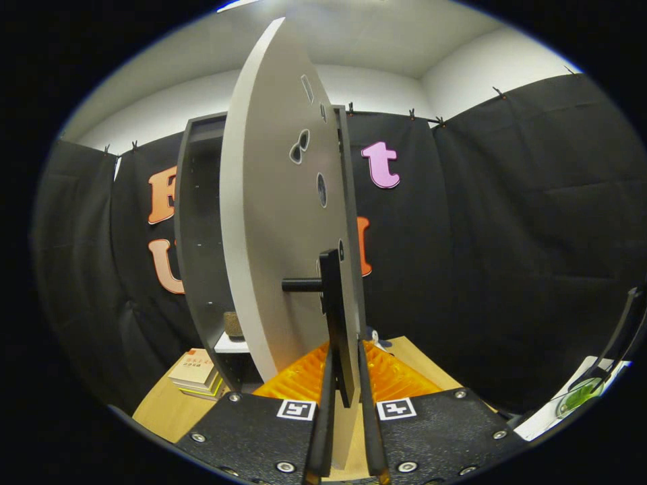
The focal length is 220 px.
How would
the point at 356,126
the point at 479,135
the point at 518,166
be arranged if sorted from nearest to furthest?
the point at 518,166 < the point at 479,135 < the point at 356,126

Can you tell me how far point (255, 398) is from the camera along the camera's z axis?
65 mm

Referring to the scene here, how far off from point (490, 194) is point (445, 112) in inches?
30.20

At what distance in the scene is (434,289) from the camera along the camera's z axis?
978 mm

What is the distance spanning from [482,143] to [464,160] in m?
0.157

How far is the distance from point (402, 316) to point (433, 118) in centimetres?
136.1

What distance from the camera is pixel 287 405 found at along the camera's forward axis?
62 millimetres

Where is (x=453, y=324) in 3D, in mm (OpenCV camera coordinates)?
(711, 521, 994)

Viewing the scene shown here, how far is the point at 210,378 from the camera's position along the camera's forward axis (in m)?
0.518

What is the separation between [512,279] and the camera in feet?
2.105

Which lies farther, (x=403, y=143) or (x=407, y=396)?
(x=403, y=143)

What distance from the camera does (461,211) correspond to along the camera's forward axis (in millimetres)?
916

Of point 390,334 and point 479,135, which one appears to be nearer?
point 479,135

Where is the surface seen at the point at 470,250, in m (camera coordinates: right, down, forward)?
(0.693, 0.040, 0.885)

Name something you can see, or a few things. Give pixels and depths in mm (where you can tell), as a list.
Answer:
- white shelf (230, 345): 431 mm
- shoe cabinet (198, 229): 481 mm
- black bar handle (331, 296)
- wooden table (161, 411)
- black stand (627, 323)

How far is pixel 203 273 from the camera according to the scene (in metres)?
0.481

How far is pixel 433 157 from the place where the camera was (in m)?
0.975

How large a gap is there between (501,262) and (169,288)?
1494mm
